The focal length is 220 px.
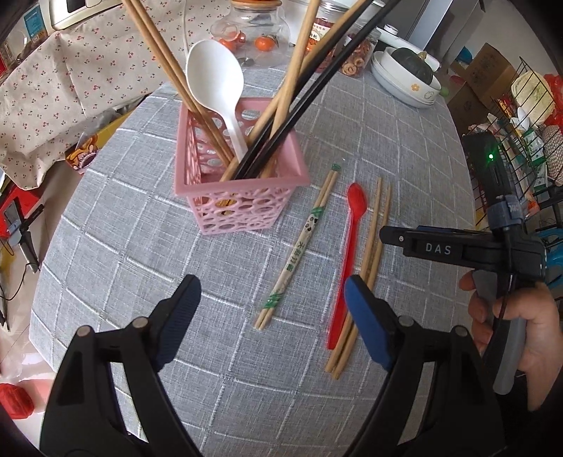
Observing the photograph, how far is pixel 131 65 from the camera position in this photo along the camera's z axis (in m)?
0.322

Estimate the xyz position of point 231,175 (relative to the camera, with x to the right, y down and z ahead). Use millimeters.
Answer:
(-32, -37, 169)

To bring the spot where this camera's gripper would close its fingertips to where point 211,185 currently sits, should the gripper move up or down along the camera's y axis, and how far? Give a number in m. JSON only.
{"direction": "up", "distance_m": 0.054}

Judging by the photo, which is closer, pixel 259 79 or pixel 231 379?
pixel 231 379

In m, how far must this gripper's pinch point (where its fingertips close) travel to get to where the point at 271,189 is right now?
0.055

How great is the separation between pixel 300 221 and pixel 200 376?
18.5cm

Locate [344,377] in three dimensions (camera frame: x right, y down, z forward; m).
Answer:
(0.075, 0.161, 0.171)

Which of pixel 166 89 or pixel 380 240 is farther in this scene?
pixel 166 89

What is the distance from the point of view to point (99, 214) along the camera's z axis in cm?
18.8

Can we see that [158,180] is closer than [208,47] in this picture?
No

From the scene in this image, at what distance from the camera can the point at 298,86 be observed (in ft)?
0.392

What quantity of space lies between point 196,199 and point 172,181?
10.8 centimetres

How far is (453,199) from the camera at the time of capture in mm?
276

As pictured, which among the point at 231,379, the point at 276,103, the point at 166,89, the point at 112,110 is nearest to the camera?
the point at 276,103

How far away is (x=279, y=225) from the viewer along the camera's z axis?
0.217 metres

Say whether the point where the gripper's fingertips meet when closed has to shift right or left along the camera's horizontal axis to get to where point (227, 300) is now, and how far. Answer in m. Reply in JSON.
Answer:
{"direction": "left", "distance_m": 0.040}

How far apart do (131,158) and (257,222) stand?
0.585 ft

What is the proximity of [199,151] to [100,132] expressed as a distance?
0.418 meters

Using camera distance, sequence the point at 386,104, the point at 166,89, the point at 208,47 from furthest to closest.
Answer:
1. the point at 386,104
2. the point at 166,89
3. the point at 208,47

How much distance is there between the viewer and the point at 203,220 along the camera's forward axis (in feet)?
0.532

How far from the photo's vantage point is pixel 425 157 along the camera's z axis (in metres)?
0.295

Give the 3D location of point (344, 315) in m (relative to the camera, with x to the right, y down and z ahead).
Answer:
(0.072, 0.093, 0.191)

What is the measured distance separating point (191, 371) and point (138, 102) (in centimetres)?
56.9

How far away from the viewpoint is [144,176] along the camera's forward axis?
21.1cm

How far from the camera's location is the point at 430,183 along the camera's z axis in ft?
0.907

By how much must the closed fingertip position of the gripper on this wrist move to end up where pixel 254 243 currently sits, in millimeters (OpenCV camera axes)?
(-16, -14, 76)

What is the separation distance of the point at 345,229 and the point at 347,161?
93 millimetres
